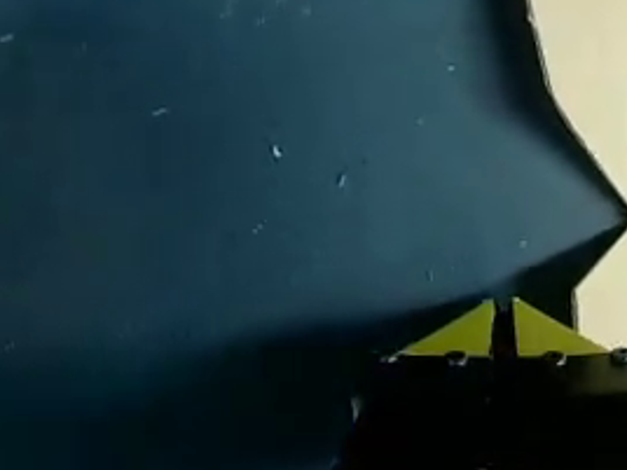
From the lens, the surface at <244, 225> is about 96 millimeters away.
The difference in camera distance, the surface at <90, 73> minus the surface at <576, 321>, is -29 millimeters.
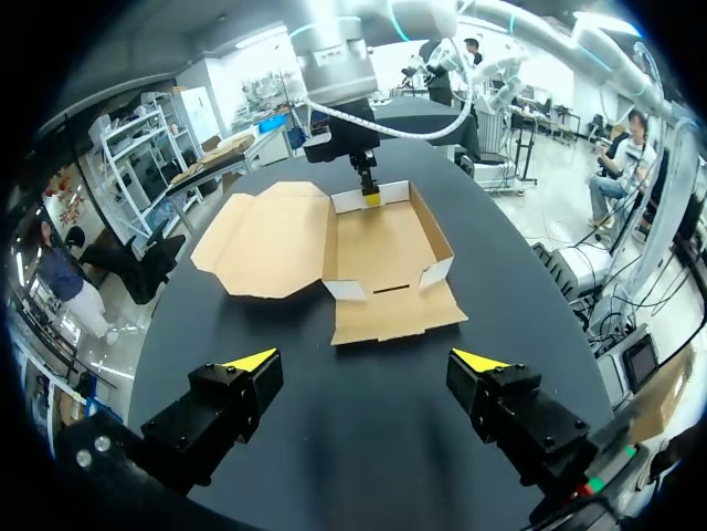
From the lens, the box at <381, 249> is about 339 millimeters away.
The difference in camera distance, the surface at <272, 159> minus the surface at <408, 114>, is 1979 millimeters.
